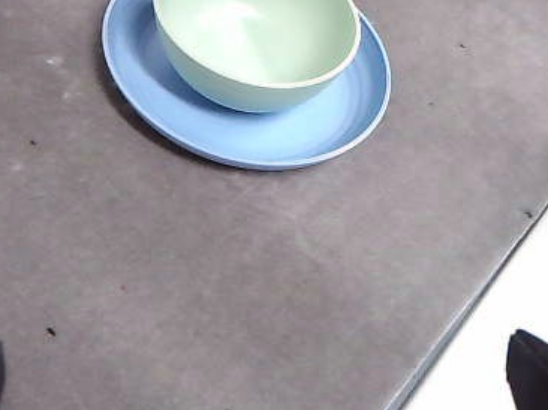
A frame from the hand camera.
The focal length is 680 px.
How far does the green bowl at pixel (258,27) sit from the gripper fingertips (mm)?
409 mm.
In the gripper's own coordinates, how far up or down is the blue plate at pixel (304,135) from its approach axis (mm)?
Down: 55 mm.
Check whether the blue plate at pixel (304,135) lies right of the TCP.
Yep.
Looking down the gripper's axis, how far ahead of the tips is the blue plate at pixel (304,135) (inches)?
13 in.
